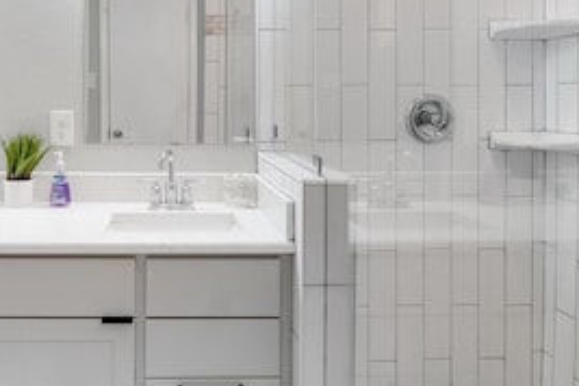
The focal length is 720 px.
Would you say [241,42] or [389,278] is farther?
[241,42]

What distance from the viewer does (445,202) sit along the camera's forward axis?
1265mm

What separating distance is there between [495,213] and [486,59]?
23cm

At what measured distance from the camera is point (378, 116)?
1.42 meters

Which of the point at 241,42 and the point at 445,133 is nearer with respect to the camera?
the point at 445,133

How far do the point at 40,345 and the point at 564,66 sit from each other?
1397mm

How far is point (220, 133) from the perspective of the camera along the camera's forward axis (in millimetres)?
2382

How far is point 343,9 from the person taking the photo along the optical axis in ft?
5.02

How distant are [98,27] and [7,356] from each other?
1065 millimetres

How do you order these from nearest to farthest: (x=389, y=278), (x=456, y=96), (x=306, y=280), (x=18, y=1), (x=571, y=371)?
(x=571, y=371) < (x=456, y=96) < (x=389, y=278) < (x=306, y=280) < (x=18, y=1)

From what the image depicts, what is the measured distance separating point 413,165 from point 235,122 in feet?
3.72

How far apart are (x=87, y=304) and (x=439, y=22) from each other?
111 cm

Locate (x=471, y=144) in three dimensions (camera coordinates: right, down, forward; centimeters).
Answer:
(28, -8, 119)

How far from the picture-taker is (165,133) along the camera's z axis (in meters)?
2.36

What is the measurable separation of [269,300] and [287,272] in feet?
0.27

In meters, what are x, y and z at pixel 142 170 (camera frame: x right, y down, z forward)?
(-0.49, -0.08, 2.38)

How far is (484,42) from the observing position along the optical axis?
1.15 metres

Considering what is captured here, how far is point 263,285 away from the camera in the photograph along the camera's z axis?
1.89 m

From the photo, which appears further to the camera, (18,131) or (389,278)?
(18,131)

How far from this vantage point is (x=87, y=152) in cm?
234

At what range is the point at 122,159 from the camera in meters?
2.37

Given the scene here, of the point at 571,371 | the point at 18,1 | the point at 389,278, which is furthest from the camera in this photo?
the point at 18,1

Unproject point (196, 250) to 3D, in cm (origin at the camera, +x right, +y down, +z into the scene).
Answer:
(-24, 14, 184)
